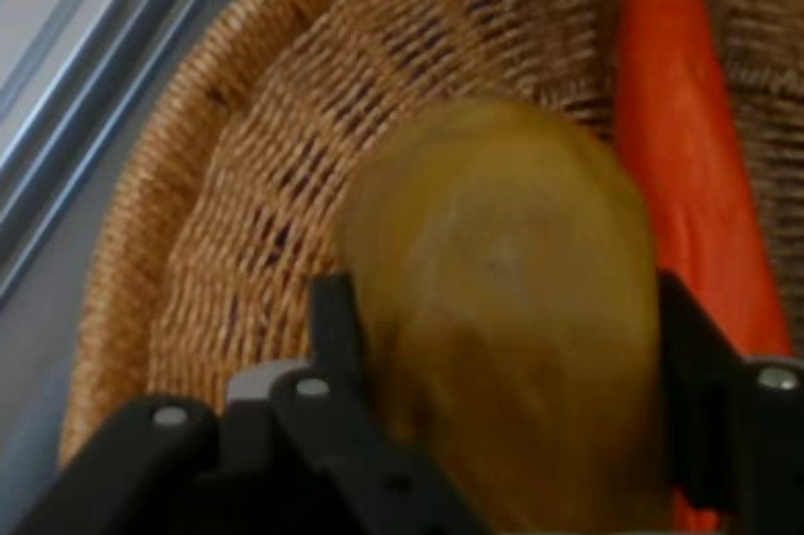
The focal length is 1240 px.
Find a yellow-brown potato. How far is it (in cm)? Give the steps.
Position in the image: (495, 238)
Edge pixels: (363, 327), (657, 308)
Size in the image = sqrt((657 - 363)^2 + (327 - 308)^2) = 295 px
Physical size: about 3.7 cm
Distance from the camera = focal length * physical size / size in the image = 1240 * 3.7 / 295 = 15.6 cm
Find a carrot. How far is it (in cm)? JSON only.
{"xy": [677, 136], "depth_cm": 29.3}
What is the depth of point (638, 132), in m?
0.297
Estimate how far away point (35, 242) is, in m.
0.426
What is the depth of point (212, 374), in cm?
30.8
